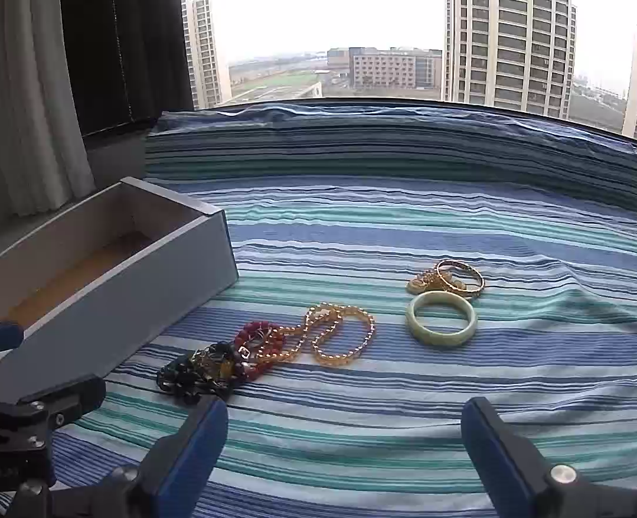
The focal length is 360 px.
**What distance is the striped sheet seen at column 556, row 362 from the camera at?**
0.305 m

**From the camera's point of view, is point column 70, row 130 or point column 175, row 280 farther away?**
Point column 70, row 130

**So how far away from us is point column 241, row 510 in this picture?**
0.224 m

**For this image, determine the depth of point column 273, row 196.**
0.683 m

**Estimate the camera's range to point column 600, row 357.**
0.299 m

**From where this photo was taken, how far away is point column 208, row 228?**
0.406 m

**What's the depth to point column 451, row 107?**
0.728 m

